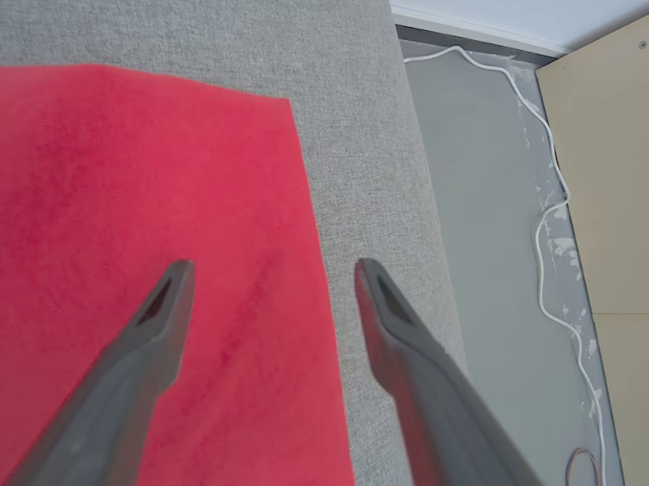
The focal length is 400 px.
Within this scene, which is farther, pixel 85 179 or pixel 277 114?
pixel 277 114

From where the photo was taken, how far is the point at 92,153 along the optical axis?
0.134 m

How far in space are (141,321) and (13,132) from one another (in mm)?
91

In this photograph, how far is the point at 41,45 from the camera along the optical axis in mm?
138

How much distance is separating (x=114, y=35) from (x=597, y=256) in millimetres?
990

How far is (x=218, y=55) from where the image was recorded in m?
0.182

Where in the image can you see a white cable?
[542, 222]

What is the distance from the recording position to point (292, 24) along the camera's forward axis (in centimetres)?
21.4

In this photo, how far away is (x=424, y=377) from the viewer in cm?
7.5

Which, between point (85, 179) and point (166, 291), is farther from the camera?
point (85, 179)

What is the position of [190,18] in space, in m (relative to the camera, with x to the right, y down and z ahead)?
(-0.063, -0.106, 0.178)

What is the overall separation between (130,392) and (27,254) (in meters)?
0.084

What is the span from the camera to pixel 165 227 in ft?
0.483

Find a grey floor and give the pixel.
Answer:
[484,180]

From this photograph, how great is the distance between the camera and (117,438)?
0.061 meters

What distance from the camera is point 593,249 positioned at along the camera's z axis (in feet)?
2.921

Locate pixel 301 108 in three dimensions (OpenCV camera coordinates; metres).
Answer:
(-0.012, -0.070, 0.206)

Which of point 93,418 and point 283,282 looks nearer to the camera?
point 93,418

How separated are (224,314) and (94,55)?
11.7cm
